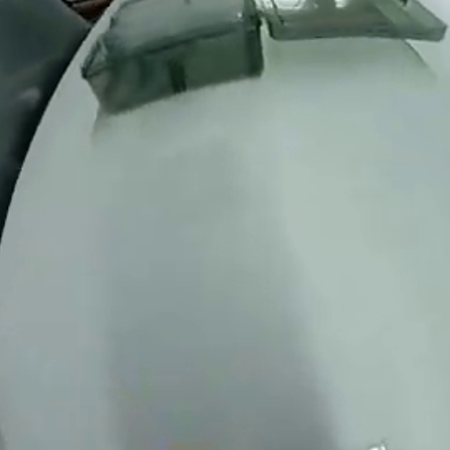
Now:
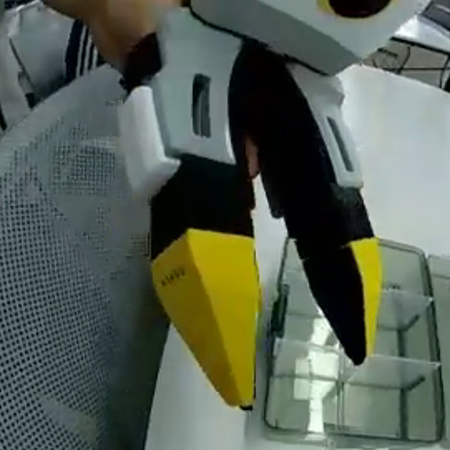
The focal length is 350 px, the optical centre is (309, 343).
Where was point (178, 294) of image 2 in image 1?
moved
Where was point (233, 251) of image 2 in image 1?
moved
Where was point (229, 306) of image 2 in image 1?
moved
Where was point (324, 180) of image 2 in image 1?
moved
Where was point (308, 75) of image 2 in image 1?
out of view
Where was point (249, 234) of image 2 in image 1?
moved
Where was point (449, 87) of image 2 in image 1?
out of view
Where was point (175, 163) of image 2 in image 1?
moved
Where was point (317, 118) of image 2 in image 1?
out of view
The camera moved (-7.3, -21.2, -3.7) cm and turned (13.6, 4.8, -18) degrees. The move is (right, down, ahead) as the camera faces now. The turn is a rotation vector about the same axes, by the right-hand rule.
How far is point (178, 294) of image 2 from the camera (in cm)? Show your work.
Same point in image 1: it moved, so can't triangulate
Estimated depth ≈ 8.1 cm
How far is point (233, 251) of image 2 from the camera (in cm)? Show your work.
Same point in image 1: it moved, so can't triangulate
Estimated depth ≈ 8.2 cm
